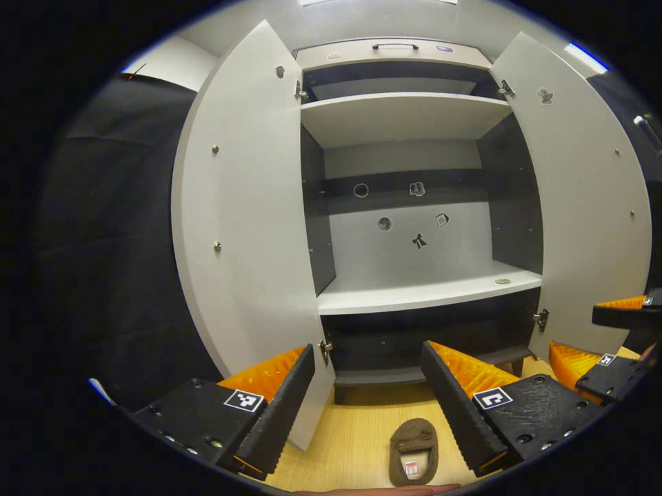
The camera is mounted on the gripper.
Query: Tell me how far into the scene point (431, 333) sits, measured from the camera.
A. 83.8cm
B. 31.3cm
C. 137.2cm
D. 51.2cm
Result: D. 51.2cm
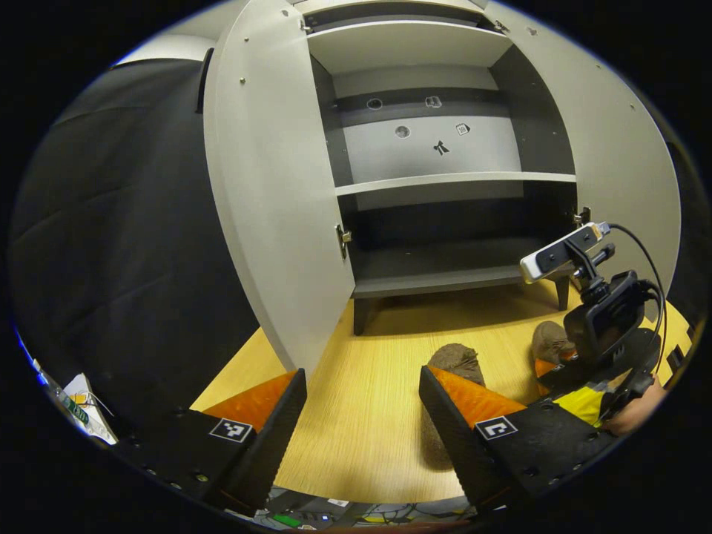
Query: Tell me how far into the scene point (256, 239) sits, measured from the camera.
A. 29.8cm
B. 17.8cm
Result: B. 17.8cm
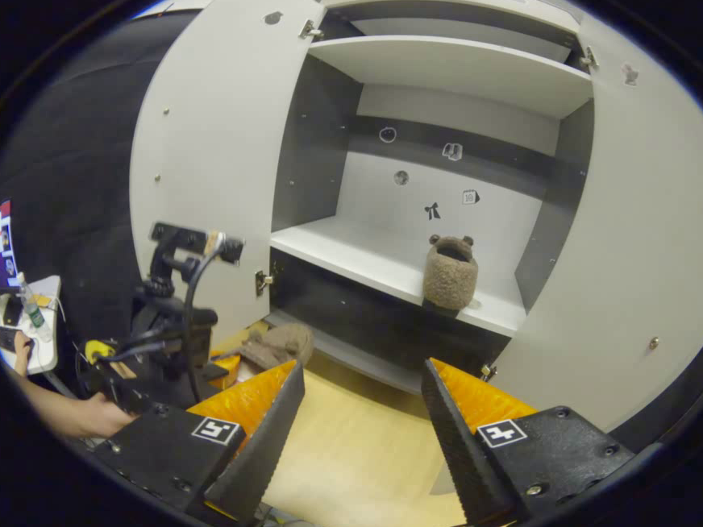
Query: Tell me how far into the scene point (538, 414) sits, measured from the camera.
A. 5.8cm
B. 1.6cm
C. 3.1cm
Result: A. 5.8cm
